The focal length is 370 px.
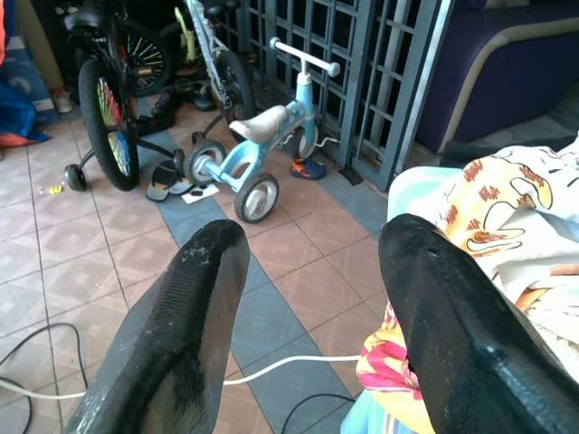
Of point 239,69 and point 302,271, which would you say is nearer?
point 302,271

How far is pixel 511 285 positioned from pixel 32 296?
121.9 centimetres

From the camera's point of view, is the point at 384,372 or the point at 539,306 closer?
the point at 539,306

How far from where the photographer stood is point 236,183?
1240 mm

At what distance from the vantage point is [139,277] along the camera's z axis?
1078 mm

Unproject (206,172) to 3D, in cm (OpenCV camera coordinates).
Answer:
(-32.2, -15.9, 132.3)

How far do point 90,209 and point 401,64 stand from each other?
1.17 m

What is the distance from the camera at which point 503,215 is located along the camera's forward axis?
0.816ft

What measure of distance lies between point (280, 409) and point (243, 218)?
57.6 cm

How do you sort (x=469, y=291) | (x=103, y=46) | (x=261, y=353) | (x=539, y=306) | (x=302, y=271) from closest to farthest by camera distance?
(x=469, y=291) → (x=539, y=306) → (x=261, y=353) → (x=302, y=271) → (x=103, y=46)

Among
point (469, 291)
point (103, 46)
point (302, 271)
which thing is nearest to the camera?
point (469, 291)

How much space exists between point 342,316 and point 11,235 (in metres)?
1.11

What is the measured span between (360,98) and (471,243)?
3.681ft

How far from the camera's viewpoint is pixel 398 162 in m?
1.37

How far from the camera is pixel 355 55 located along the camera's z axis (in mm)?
1198

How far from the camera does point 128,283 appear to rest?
1063 mm

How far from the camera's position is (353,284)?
107.4cm

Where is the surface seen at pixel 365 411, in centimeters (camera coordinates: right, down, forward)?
(12.4, 35.0, 64.6)

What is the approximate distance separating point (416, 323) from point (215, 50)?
167.8cm

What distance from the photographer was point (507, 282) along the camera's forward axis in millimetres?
224

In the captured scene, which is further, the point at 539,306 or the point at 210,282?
the point at 539,306

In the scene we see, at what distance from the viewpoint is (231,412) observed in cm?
83.9

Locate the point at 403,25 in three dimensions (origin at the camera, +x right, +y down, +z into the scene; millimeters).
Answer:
(320, -568, 1081)
